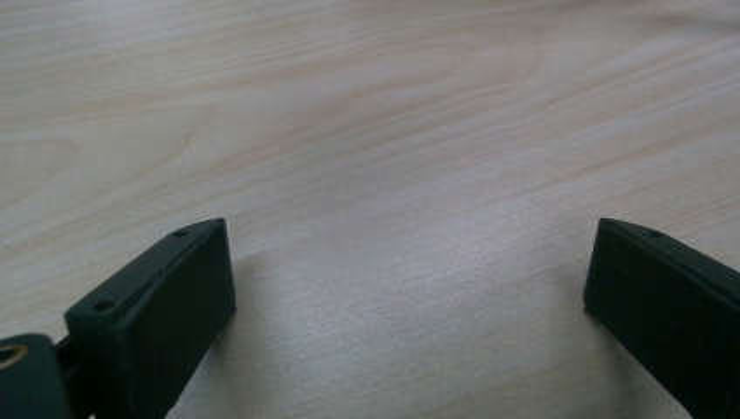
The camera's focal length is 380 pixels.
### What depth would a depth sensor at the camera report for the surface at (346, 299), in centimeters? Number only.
10.2

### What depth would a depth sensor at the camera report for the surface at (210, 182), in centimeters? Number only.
11.8

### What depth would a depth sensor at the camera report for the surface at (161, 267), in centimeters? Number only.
6.5

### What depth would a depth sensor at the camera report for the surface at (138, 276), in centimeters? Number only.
6.3

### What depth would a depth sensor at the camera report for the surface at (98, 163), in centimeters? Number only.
12.1

